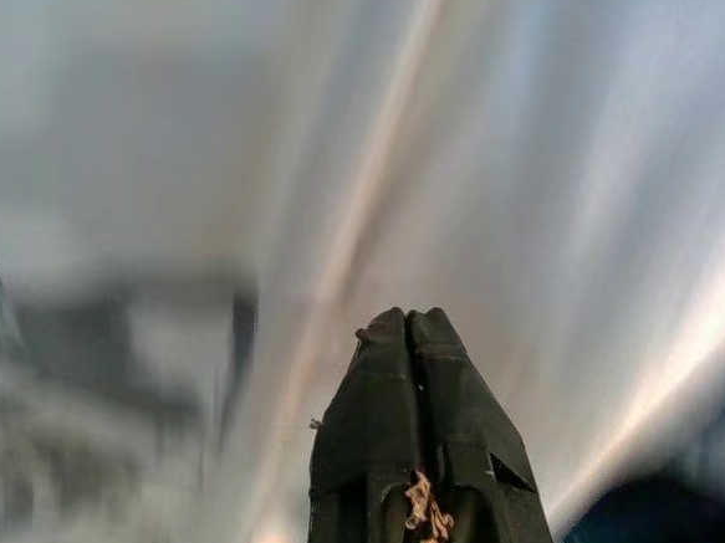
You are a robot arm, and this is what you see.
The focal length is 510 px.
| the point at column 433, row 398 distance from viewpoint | 0.08 metres |
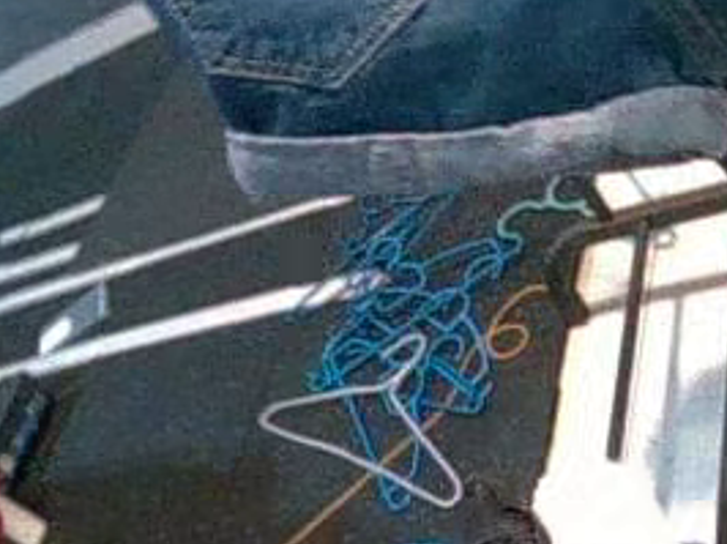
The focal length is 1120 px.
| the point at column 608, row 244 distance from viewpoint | 1.32 metres |
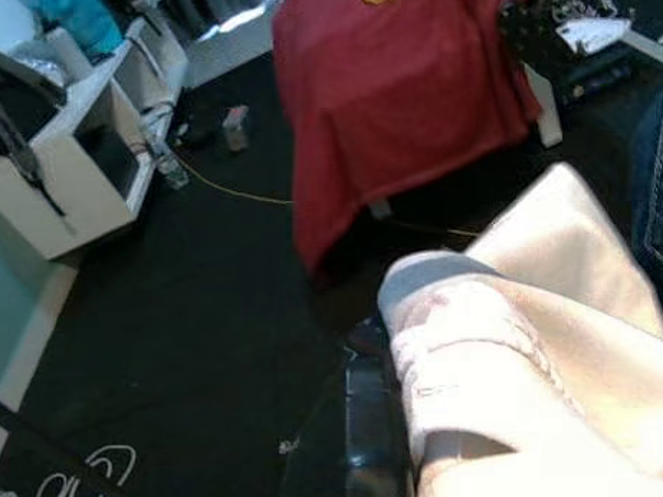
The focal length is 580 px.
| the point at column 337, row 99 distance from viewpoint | 1.14 metres |
